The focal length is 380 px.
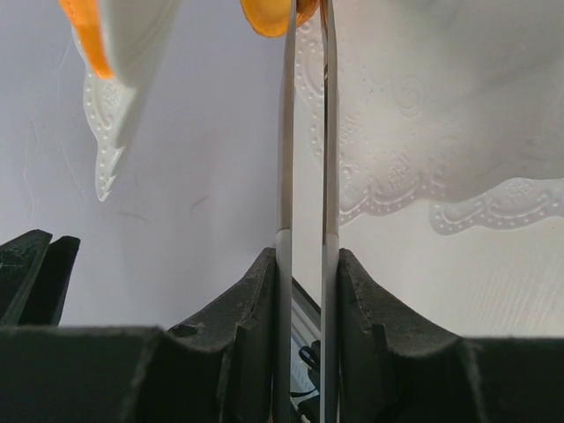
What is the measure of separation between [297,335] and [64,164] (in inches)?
15.99

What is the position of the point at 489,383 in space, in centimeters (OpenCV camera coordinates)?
(1.8, 1.5, 3.1)

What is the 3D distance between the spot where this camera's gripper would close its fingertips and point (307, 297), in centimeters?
43.0

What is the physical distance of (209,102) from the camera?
560 millimetres

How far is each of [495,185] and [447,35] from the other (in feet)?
0.224

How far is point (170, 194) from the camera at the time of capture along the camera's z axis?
58.8 centimetres

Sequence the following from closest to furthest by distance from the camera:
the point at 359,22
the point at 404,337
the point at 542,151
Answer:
the point at 404,337
the point at 542,151
the point at 359,22

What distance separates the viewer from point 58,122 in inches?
19.15

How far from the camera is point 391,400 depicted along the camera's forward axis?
5.6 centimetres

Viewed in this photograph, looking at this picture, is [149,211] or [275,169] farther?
[275,169]

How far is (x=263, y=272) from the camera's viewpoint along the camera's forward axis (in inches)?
4.47

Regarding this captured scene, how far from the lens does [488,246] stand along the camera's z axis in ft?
0.931

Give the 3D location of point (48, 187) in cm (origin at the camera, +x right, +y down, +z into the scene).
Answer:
(-29.7, -3.1, 51.0)

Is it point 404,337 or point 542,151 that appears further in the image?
point 542,151

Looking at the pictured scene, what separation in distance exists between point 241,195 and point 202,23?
260 millimetres

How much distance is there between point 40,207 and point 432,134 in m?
0.515

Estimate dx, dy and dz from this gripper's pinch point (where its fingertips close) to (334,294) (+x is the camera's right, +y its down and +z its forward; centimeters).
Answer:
(0.7, 1.1, -2.4)

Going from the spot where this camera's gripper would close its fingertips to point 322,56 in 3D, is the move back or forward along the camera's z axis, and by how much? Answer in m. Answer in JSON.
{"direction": "forward", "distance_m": 0.070}

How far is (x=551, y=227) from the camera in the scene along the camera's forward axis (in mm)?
240

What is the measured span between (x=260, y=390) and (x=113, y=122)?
112 mm

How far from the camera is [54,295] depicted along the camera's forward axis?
32.2 centimetres

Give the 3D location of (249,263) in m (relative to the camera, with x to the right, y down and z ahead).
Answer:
(-0.058, 0.096, 0.709)

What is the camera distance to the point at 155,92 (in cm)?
52.4

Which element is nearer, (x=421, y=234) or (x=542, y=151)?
(x=542, y=151)

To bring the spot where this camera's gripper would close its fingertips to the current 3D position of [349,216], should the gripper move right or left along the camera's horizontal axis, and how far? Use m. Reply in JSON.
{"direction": "right", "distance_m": 0.028}

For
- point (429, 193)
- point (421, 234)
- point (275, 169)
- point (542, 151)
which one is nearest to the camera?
point (542, 151)

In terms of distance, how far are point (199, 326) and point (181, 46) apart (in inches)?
20.20
